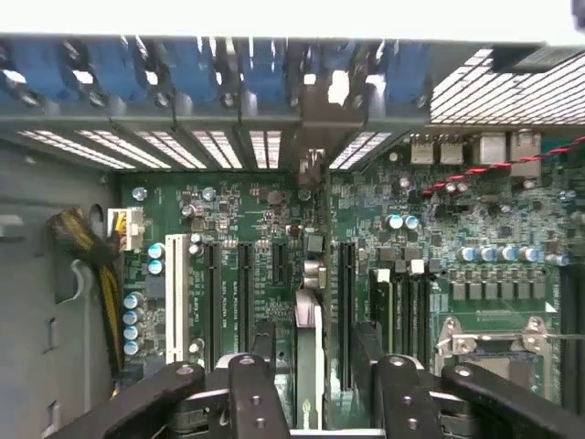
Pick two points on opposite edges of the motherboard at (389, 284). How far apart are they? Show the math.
True size ≈ 27.5 cm
Endpoints: (125, 290), (560, 281)
Size in pixels = √((560 − 125)² + (290 − 281)²) = 435 px
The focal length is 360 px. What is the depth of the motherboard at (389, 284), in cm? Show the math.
Distance from the camera = focal length × true size ÷ size in pixels = 360 × 27.5 ÷ 435 = 22.8 cm
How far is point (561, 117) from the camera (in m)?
0.17
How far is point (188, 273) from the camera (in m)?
0.22
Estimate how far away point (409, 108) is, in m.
0.12
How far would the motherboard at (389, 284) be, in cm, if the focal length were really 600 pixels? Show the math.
Distance from the camera = focal length × true size ÷ size in pixels = 600 × 27.5 ÷ 435 = 37.9 cm
